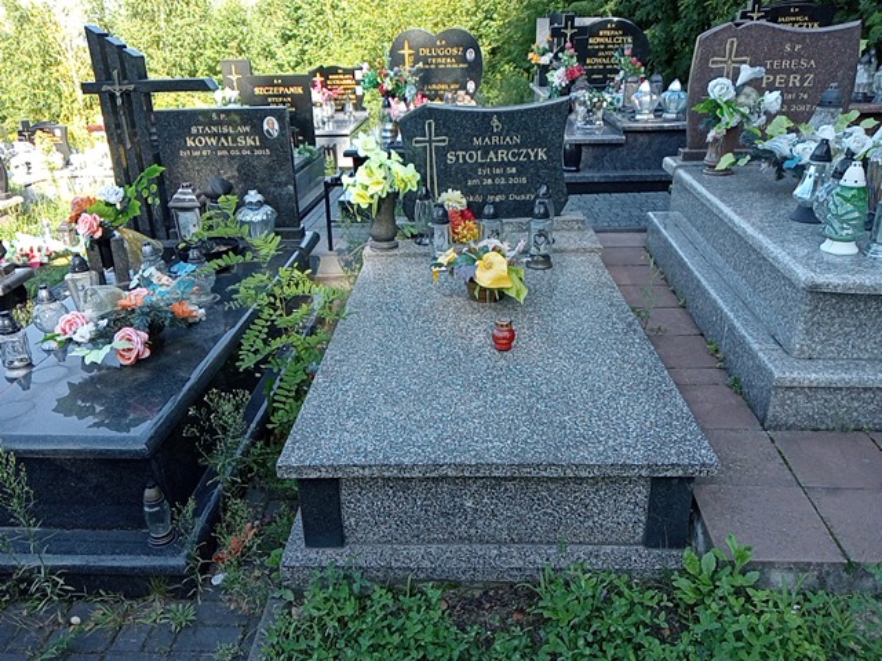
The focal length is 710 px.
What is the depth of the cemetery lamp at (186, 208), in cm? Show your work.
Edge pixels: (179, 187), (194, 235)
Real size ~ 25.1 cm
Size in pixels = sqrt((194 - 179)**2 + (235 - 187)**2) = 50 px
Depth = focal length * real size / size in pixels = 710 * 25.1 / 50 = 356.4 cm
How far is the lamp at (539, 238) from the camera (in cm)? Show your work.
Edge pixels: (541, 197), (538, 270)
Real size ~ 32.6 cm
Size in pixels = sqrt((541 - 538)**2 + (270 - 197)**2) = 73 px
Depth = focal length * real size / size in pixels = 710 * 32.6 / 73 = 317.1 cm
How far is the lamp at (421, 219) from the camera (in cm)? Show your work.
Edge pixels: (424, 186), (422, 246)
Real size ~ 29.1 cm
Size in pixels = sqrt((424 - 422)**2 + (246 - 186)**2) = 60 px
Depth = focal length * real size / size in pixels = 710 * 29.1 / 60 = 344.4 cm
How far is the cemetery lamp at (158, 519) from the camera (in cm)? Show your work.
Edge pixels: (151, 483), (163, 545)
Real size ~ 18.3 cm
Size in pixels = sqrt((163 - 151)**2 + (545 - 483)**2) = 63 px
Depth = focal length * real size / size in pixels = 710 * 18.3 / 63 = 206.2 cm
